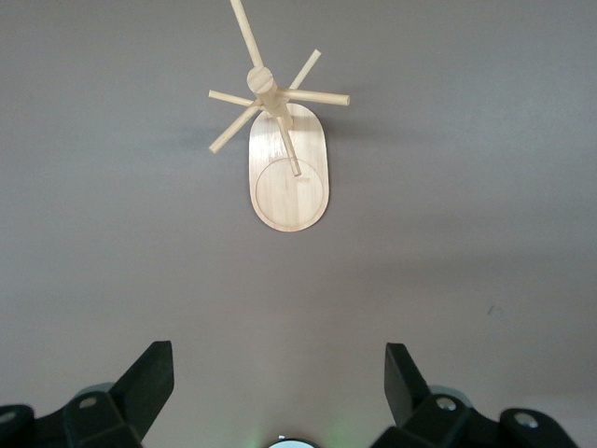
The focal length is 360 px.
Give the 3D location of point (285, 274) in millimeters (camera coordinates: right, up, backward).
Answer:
(-28, -85, -661)

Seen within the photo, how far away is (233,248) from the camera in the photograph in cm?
65.8

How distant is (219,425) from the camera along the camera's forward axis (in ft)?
2.327

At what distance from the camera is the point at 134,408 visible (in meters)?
0.117

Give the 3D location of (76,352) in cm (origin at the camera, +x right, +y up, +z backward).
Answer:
(-43.8, -24.3, -69.9)

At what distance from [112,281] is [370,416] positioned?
1.826 feet

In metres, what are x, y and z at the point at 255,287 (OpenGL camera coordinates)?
(-0.085, -0.109, -0.666)

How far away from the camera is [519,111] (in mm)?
605

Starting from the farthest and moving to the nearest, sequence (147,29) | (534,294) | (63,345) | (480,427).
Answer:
(63,345) > (534,294) > (147,29) > (480,427)

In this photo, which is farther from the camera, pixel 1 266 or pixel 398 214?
pixel 1 266

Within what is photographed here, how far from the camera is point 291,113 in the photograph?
23.99 inches

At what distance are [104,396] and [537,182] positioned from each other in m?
0.706

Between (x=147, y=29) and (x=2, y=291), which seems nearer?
(x=147, y=29)

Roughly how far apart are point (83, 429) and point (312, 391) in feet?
2.161

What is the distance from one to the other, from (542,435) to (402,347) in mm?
58

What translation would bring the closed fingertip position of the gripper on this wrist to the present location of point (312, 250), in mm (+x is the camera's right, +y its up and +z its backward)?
(29, 22, -488)

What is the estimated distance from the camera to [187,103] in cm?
62.4

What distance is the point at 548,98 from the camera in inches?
23.64

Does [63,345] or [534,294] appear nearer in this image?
[534,294]

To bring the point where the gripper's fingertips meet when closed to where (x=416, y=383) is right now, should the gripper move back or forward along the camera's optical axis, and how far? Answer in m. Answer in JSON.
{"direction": "back", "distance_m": 0.046}

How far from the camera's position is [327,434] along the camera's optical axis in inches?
27.67

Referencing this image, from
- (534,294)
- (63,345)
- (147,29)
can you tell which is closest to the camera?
(147,29)

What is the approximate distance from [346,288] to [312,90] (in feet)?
1.163

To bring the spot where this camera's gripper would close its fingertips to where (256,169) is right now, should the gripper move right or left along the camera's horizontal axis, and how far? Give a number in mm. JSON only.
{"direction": "left", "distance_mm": 66}

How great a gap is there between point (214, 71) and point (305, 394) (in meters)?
0.613

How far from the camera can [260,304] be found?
0.671 m

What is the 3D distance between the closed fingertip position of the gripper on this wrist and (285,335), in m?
0.532
